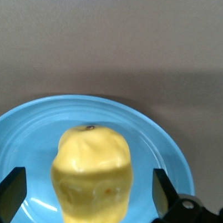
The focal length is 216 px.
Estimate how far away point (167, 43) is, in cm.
17.2
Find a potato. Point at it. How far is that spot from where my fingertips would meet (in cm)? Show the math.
Where the fingertips would meet: pixel (91, 173), depth ≈ 16.4 cm
Potato: pixel (91, 174), depth ≈ 14.5 cm
Forward = object depth - fingertip depth = 14.5 - 16.4 = -1.9 cm
Right of the fingertips ≈ 0.1 cm
Down from the fingertips ≈ -0.6 cm
Distance = √(forward² + right² + down²) = √((-1.9)² + 0.1² + (-0.6)²) = 2.0 cm
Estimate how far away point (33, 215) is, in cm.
21.2
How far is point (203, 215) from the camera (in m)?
0.100
